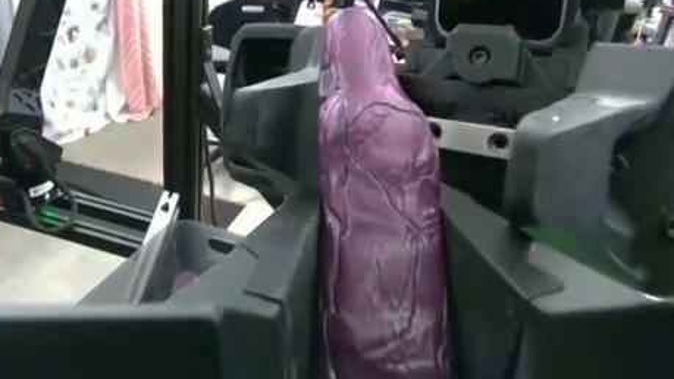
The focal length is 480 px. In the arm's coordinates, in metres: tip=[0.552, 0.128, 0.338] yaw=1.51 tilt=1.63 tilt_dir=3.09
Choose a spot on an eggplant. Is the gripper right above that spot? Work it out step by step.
Eggplant: pixel (379, 194)
Spot straight below the gripper: (361, 209)
Offset right in the image ≈ 0.000 m
Offset up in the image ≈ -0.017 m, after correcting for the viewing angle (in raw pixels, the point is above the landing spot)
Image right, in the arm's axes = (cos(yaw), sin(yaw)) = (cos(1.51), sin(1.51)) = (0.061, 0.998)
Image up, in the arm's axes = (-sin(yaw), cos(yaw)) = (-0.998, 0.061)
Move = offset right * image right + offset up * image up = 0.000 * (0.061, 0.998) + (-0.017) * (-0.998, 0.061) = (0.017, -0.001) m
Goal = tip + move = (0.552, 0.128) + (0.017, -0.001) = (0.569, 0.127) m
Distance to move = sqrt(0.017^2 + (-0.001)^2) = 0.017 m
Lined up (within 0.02 m)? 0.017 < 0.02, so yes
